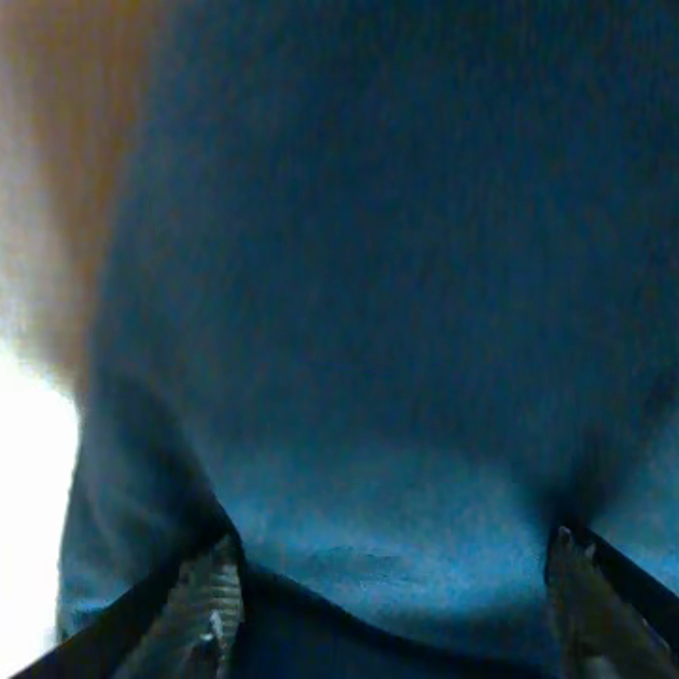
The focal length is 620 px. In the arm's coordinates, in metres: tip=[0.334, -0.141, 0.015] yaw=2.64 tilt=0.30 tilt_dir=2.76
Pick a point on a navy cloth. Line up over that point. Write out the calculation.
Navy cloth: at (551, 264)
Going straight down, the gripper lands at: (369, 507)
Error right in the picture ≈ 0.030 m
Error up in the picture ≈ 0.041 m
Picture right, in the arm's axes = (cos(yaw), sin(yaw)) = (cos(2.64), sin(2.64)) = (-0.877, 0.481)
Picture up, in the arm's axes = (-sin(yaw), cos(yaw)) = (-0.481, -0.877)
Move = error right × picture right + error up × picture up = 0.030 × (-0.877, 0.481) + 0.041 × (-0.481, -0.877) = (-0.046, -0.022) m
Goal = tip + move = (0.334, -0.141) + (-0.046, -0.022) = (0.288, -0.163) m
Length of the move = √((-0.046)² + (-0.022)²) = 0.051 m
Already lined up (within 0.02 m)? 0.051 ≥ 0.02, so no
